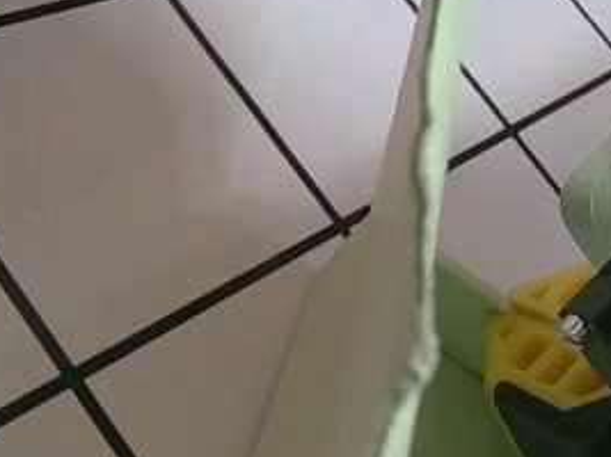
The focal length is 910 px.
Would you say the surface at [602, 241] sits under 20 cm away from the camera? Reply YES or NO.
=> YES
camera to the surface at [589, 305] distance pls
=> Approx. 14.0 cm
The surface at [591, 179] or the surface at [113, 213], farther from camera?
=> The surface at [113, 213]
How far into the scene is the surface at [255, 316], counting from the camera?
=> Approx. 25.1 cm
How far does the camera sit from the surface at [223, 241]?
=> Approx. 25.9 cm
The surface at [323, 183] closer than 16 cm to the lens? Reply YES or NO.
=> NO
